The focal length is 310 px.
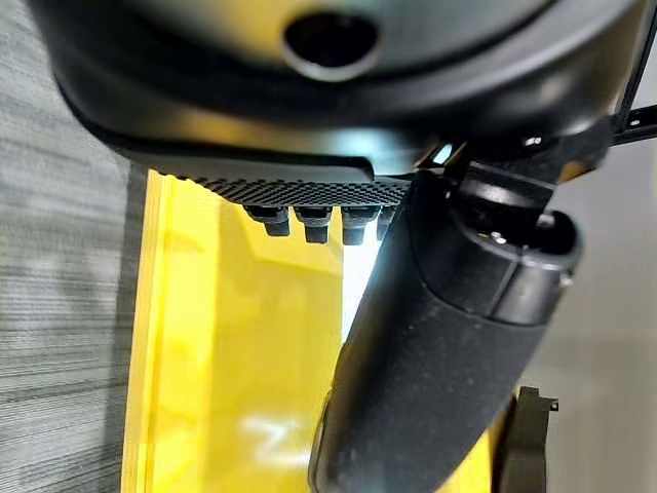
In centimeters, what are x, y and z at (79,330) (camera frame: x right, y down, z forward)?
(-44.1, 11.7, 52.3)

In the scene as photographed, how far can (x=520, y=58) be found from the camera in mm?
44

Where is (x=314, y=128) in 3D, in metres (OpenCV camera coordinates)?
(-0.005, -0.023, 0.056)

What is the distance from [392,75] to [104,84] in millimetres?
45

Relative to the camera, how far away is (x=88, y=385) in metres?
0.530

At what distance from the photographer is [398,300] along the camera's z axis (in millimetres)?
71

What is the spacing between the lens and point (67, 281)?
0.512 metres

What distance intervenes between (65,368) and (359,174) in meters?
0.660

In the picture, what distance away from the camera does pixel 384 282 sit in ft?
0.245

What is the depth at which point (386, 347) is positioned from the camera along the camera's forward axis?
0.250 feet

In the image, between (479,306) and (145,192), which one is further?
(145,192)

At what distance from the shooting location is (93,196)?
54.1 centimetres

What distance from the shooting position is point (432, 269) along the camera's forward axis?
0.065 meters

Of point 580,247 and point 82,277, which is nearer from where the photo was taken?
point 580,247

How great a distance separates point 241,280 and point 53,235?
297 millimetres

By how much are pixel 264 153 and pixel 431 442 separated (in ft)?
0.270

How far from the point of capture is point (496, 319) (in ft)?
0.213

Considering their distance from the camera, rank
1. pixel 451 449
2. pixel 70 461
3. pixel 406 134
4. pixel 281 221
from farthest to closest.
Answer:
pixel 70 461, pixel 281 221, pixel 451 449, pixel 406 134

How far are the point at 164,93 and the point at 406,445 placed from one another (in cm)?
9.6

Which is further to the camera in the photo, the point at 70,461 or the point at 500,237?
the point at 70,461

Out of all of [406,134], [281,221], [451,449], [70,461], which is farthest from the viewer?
[70,461]

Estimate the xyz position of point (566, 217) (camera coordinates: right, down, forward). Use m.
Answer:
(0.048, -0.009, 0.067)

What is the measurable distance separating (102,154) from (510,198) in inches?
27.34
